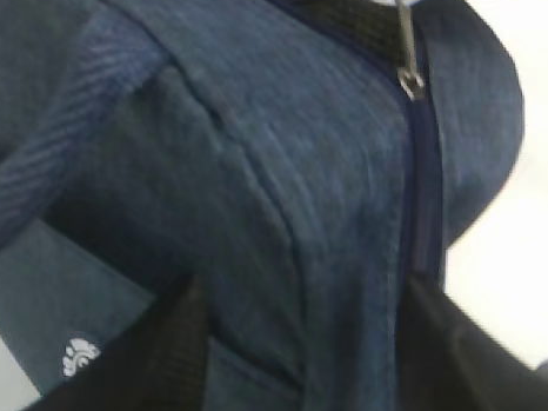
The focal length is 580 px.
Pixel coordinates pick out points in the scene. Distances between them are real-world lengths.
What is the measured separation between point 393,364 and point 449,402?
0.031 m

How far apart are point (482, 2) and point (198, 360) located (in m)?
0.586

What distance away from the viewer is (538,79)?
0.554m

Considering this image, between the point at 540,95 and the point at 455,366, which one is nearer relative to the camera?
the point at 455,366

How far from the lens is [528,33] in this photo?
0.591 m

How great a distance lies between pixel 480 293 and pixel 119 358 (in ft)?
1.158

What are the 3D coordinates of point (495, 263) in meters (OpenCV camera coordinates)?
(0.159, 0.041, 0.416)

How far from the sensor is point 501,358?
8.6 cm

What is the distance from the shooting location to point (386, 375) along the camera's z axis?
4.61 inches

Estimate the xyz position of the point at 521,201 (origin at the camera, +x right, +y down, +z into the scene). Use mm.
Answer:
(197, -3, 457)

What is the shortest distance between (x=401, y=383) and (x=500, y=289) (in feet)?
1.052

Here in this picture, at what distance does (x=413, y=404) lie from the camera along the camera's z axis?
4.22 inches

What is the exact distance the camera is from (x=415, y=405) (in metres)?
0.105

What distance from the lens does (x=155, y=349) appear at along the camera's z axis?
89 mm

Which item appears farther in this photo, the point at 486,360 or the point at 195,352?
the point at 195,352

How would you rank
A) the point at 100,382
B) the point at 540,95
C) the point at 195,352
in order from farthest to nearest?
the point at 540,95 → the point at 195,352 → the point at 100,382

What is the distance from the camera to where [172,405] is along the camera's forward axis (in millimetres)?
94

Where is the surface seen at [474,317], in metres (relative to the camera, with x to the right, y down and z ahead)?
(0.133, 0.073, 0.386)

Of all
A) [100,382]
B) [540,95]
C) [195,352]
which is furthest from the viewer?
[540,95]

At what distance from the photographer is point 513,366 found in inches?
3.29

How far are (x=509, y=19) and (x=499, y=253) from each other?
0.300 meters

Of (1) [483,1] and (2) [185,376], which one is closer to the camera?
(2) [185,376]
